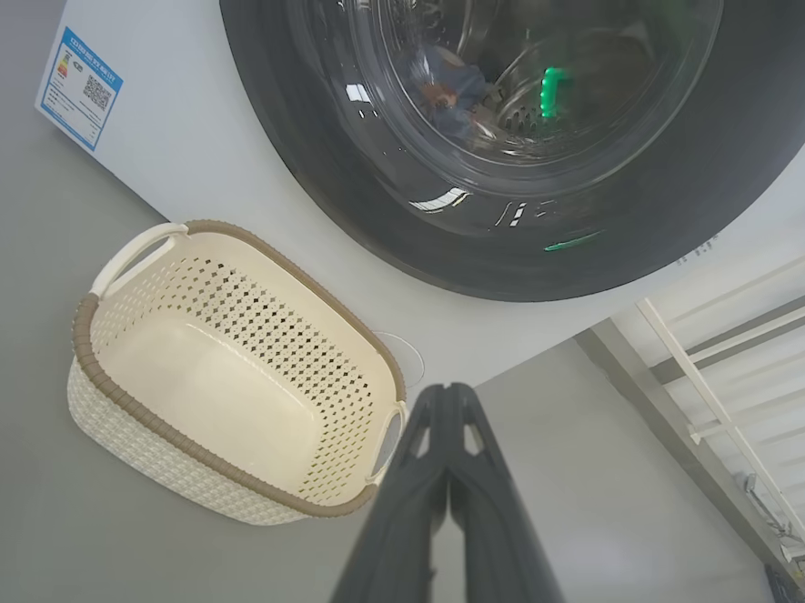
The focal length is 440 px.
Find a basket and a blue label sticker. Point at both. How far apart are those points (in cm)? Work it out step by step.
Basket: at (236, 383), depth ≈ 50.9 cm
Blue label sticker: at (82, 89), depth ≈ 42.8 cm
Difference in the image plane ≈ 33.2 cm
Depth difference = 50.9 - 42.8 = 8.1 cm
Total distance = √(difference in the image plane² + depth difference²) = √(33.2² + 8.1²) = 34.2 cm
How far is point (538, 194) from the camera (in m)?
0.410
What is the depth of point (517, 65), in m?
0.402
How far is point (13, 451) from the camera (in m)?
0.336
